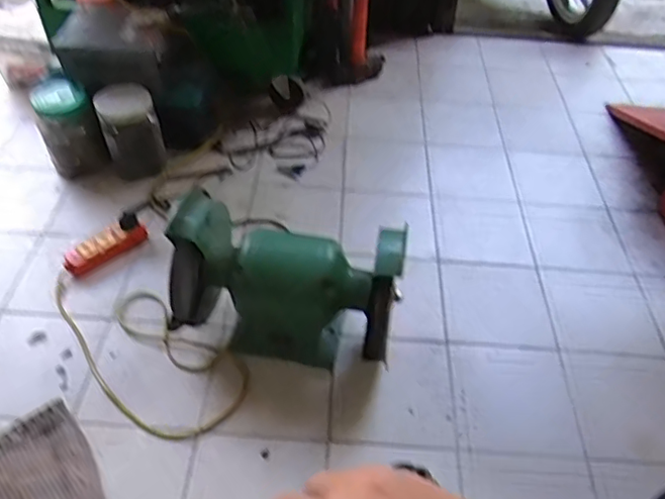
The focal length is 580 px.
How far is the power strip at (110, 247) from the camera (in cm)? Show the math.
Edge pixels: (64, 268), (143, 225)
Actual size ≈ 17.1 cm
Apparent size = √((143 - 64)² + (268 - 225)²) = 90 px
Distance = focal length × actual size / apparent size = 580 × 17.1 / 90 = 110.2 cm
